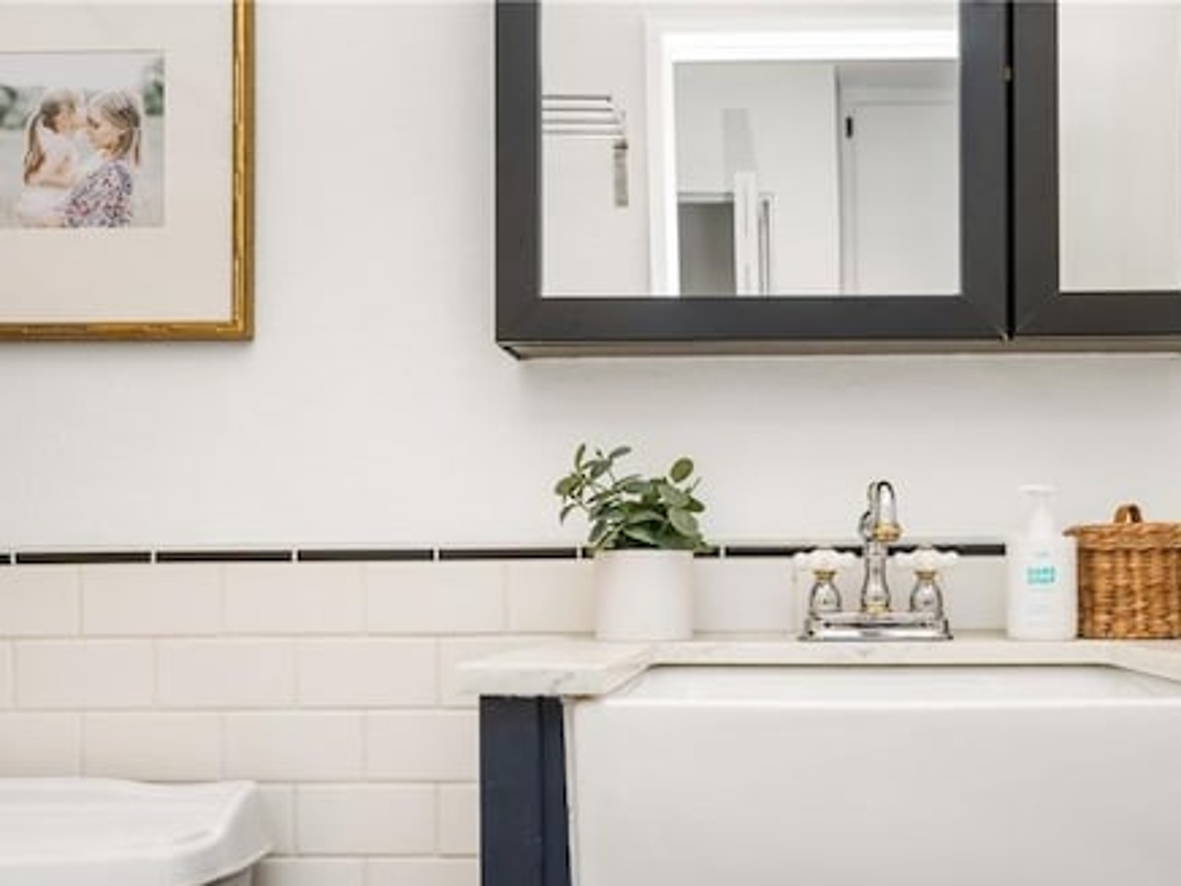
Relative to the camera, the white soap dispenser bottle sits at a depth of 6.7ft.
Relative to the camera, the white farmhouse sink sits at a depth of 5.3ft.
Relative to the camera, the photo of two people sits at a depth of 7.2ft.
